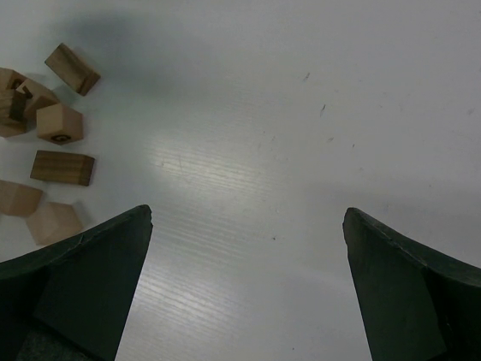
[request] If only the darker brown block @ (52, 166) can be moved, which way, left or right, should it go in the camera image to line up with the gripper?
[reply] Right
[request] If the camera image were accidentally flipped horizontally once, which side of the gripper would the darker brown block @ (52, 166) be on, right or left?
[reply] Right
